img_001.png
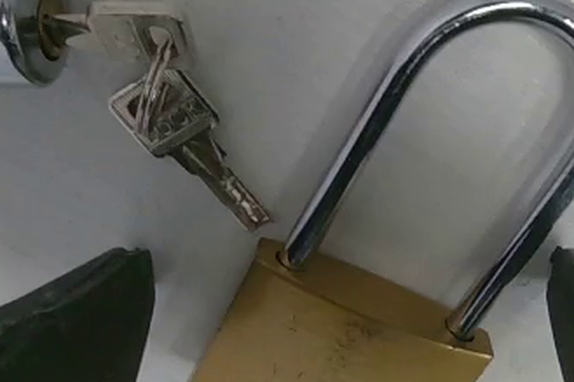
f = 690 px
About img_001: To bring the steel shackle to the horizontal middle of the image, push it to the left.
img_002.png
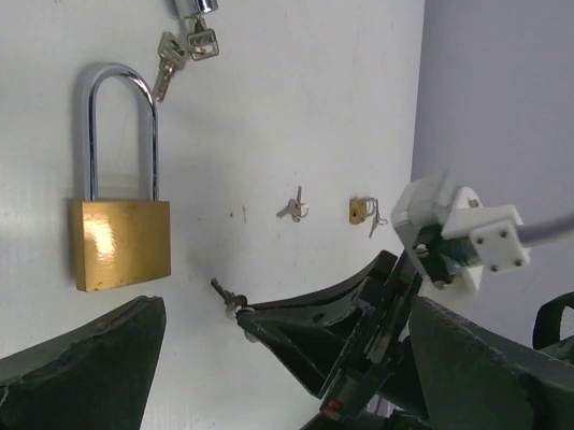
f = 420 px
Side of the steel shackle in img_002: left.
